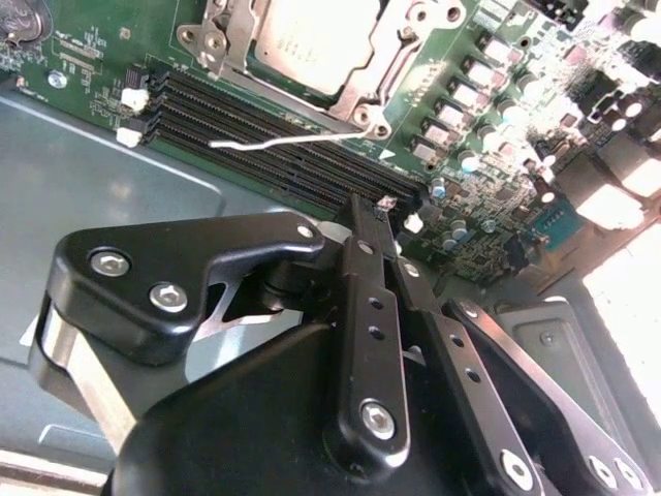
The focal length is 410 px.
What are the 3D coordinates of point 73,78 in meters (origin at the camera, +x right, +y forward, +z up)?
(-0.119, 0.188, 0.078)

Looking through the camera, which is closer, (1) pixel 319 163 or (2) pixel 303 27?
(2) pixel 303 27

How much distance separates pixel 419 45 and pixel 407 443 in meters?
0.152

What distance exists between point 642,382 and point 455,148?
12.4 centimetres

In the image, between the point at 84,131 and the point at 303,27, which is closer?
the point at 303,27

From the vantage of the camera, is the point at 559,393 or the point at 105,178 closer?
the point at 559,393

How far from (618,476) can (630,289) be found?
126 millimetres

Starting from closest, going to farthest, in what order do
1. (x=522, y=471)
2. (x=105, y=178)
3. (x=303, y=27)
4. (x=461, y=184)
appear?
(x=522, y=471)
(x=303, y=27)
(x=105, y=178)
(x=461, y=184)

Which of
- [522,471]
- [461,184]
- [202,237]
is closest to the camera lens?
[522,471]

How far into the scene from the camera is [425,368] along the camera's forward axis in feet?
0.290

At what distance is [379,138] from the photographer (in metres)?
0.196

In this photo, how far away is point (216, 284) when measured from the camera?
97mm

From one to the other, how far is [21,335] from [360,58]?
0.516ft

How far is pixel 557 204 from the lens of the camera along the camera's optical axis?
21.3 cm

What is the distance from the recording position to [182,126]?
0.198 meters

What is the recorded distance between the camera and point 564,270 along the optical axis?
21.0cm

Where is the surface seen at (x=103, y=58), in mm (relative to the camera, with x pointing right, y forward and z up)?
(-101, 181, 84)

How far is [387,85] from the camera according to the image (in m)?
0.175

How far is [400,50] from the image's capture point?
0.165 metres

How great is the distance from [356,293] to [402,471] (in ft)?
0.123

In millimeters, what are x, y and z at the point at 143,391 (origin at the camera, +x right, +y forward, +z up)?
(-30, 65, -23)

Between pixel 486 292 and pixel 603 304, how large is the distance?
0.078m

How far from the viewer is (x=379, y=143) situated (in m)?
0.199
